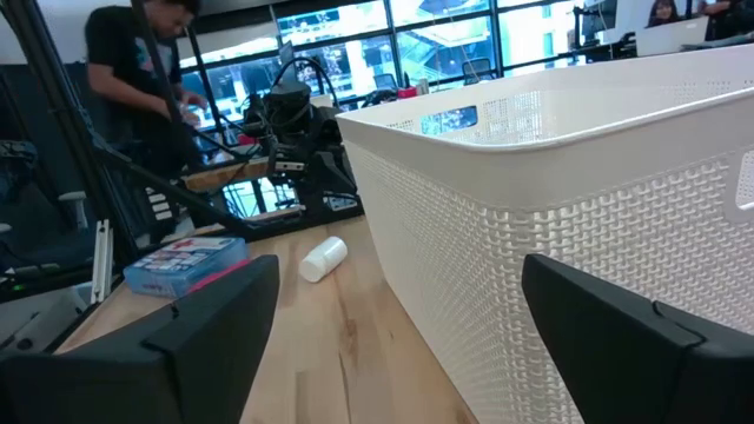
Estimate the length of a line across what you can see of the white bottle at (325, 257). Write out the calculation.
Real size ~ 7.8 cm
Opposite edges: (304, 278), (342, 241)
Size in pixels = sqrt((342 - 304)**2 + (278 - 241)**2) = 53 px
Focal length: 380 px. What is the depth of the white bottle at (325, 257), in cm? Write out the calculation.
Distance from the camera = focal length * real size / size in pixels = 380 * 7.8 / 53 = 55.9 cm
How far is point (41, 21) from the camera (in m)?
0.62
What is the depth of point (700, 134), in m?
0.14
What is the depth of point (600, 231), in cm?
14.8
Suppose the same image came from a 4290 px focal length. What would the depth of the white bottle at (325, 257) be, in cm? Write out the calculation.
Distance from the camera = focal length * real size / size in pixels = 4290 * 7.8 / 53 = 631.4 cm
